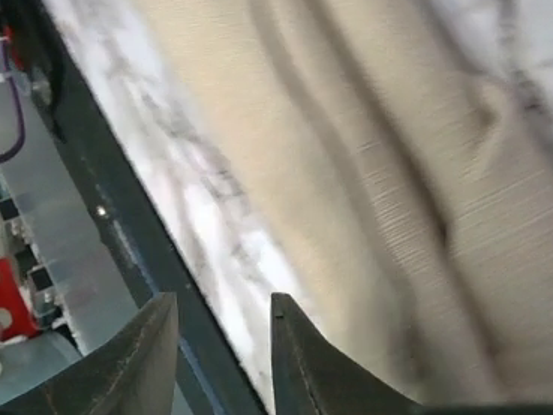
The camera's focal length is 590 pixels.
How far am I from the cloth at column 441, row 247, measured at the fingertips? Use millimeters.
~55 millimeters.

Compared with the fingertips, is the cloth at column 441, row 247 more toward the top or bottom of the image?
Top.

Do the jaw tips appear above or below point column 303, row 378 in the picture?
Above.

